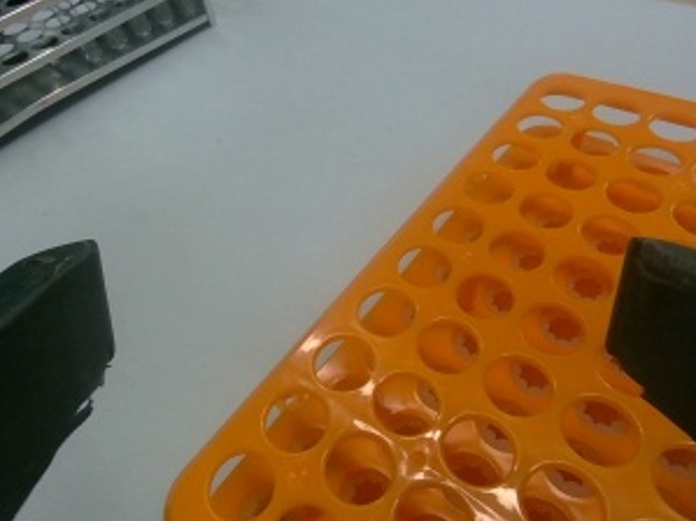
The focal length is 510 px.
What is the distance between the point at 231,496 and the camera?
135mm

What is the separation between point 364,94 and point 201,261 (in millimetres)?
159

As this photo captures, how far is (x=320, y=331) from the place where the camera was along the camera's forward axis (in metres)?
0.162

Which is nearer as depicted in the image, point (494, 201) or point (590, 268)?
point (590, 268)

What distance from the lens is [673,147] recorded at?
0.647 ft

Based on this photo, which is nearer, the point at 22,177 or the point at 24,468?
the point at 24,468

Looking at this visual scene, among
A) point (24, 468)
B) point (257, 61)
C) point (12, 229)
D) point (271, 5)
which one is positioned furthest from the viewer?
point (271, 5)

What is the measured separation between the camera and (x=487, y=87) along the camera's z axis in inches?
12.60

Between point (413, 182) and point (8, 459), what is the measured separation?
9.26 inches

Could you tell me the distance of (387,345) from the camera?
0.155 metres

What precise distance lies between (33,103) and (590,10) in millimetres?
399

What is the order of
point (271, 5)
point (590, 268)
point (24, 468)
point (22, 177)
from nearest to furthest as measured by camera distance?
point (24, 468) < point (590, 268) < point (22, 177) < point (271, 5)

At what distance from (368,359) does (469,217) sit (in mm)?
68

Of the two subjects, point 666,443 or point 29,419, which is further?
point 666,443

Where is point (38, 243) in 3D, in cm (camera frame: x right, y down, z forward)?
(-17.5, -1.0, 27.6)

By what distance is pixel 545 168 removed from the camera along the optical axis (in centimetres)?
19.7

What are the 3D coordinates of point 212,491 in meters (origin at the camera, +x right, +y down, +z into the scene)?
(-0.037, 0.063, 0.135)

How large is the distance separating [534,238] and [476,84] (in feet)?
0.594

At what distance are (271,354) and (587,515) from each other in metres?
0.130

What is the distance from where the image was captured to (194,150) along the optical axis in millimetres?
315

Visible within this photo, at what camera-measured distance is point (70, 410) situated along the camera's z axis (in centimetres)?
7.1

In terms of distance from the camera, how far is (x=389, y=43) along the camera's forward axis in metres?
0.371

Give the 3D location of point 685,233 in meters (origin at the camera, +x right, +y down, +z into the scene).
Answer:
(0.110, -0.009, 0.170)
